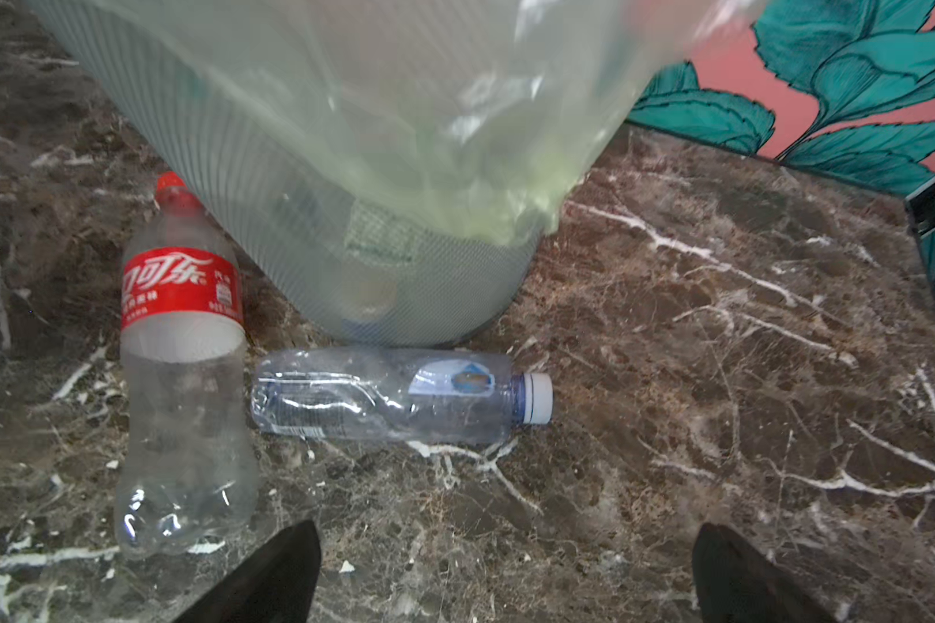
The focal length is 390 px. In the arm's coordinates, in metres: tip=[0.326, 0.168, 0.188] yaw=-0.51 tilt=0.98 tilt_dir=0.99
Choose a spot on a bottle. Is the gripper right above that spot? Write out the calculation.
Bottle: at (187, 490)
Going straight down, the gripper lands at: (472, 553)
Error right in the picture ~ -0.148 m
Error up in the picture ~ 0.027 m
Picture right, in the arm's axes = (cos(yaw), sin(yaw)) = (cos(-0.51), sin(-0.51)) = (0.873, -0.488)
Picture up, in the arm's axes = (-sin(yaw), cos(yaw)) = (0.488, 0.873)
Move = error right * picture right + error up * picture up = -0.148 * (0.873, -0.488) + 0.027 * (0.488, 0.873) = (-0.116, 0.096) m
New position = tip + move = (0.326, 0.168) + (-0.116, 0.096) = (0.210, 0.264) m
Length of the move = sqrt((-0.116)**2 + 0.096**2) = 0.151 m
Lined up (within 0.02 m)? 0.151 >= 0.02, so no
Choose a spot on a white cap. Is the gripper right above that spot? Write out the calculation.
White cap: at (536, 382)
Going straight down, the gripper lands at: (472, 553)
Error right in the picture ~ 0.038 m
Error up in the picture ~ 0.090 m
Picture right, in the arm's axes = (cos(yaw), sin(yaw)) = (cos(-0.51), sin(-0.51)) = (0.873, -0.488)
Picture up, in the arm's axes = (-sin(yaw), cos(yaw)) = (0.488, 0.873)
Move = error right * picture right + error up * picture up = 0.038 * (0.873, -0.488) + 0.090 * (0.488, 0.873) = (0.077, 0.060) m
New position = tip + move = (0.326, 0.168) + (0.077, 0.060) = (0.403, 0.228) m
Length of the move = sqrt(0.077**2 + 0.060**2) = 0.098 m
Lined up (within 0.02 m)? 0.098 >= 0.02, so no
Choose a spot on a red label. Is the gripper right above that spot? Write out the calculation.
Red label: at (175, 279)
Going straight down, the gripper lands at: (472, 553)
Error right in the picture ~ -0.185 m
Error up in the picture ~ 0.138 m
Picture right, in the arm's axes = (cos(yaw), sin(yaw)) = (cos(-0.51), sin(-0.51)) = (0.873, -0.488)
Picture up, in the arm's axes = (-sin(yaw), cos(yaw)) = (0.488, 0.873)
Move = error right * picture right + error up * picture up = -0.185 * (0.873, -0.488) + 0.138 * (0.488, 0.873) = (-0.094, 0.211) m
New position = tip + move = (0.326, 0.168) + (-0.094, 0.211) = (0.232, 0.379) m
Length of the move = sqrt((-0.094)**2 + 0.211**2) = 0.231 m
Lined up (within 0.02 m)? 0.231 >= 0.02, so no
